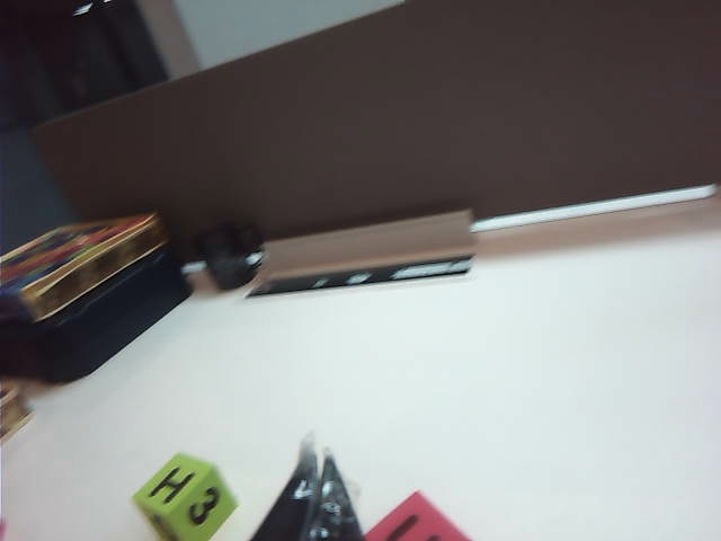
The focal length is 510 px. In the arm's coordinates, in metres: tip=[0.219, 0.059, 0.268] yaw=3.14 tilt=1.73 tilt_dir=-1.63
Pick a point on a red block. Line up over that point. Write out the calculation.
Red block: at (419, 520)
Where the gripper would land: below the picture
Offset right in the picture ≈ -0.017 m
Offset up in the picture ≈ 0.164 m
Picture right, in the arm's axes = (cos(yaw), sin(yaw)) = (cos(3.14), sin(3.14)) = (-1.000, 0.002)
Picture up, in the arm's axes = (-sin(yaw), cos(yaw)) = (-0.002, -1.000)
Move = offset right × picture right + offset up × picture up = -0.017 × (-1.000, 0.002) + 0.164 × (-0.002, -1.000) = (0.017, -0.164) m
New position = tip + move = (0.219, 0.059) + (0.017, -0.164) = (0.236, -0.105) m
Distance to move = √(0.017² + (-0.164)²) = 0.165 m
Lined up already (within 0.02 m)? 0.165 ≥ 0.02, so no
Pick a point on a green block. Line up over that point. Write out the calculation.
Green block: at (185, 496)
Where the gripper would land: below the picture
Offset right in the picture ≈ -0.200 m
Offset up in the picture ≈ 0.232 m
Picture right, in the arm's axes = (cos(yaw), sin(yaw)) = (cos(3.14), sin(3.14)) = (-1.000, 0.002)
Picture up, in the arm's axes = (-sin(yaw), cos(yaw)) = (-0.002, -1.000)
Move = offset right × picture right + offset up × picture up = -0.200 × (-1.000, 0.002) + 0.232 × (-0.002, -1.000) = (0.200, -0.232) m
New position = tip + move = (0.219, 0.059) + (0.200, -0.232) = (0.419, -0.173) m
Distance to move = √(0.200² + (-0.232)²) = 0.306 m
Lined up already (within 0.02 m)? 0.306 ≥ 0.02, so no
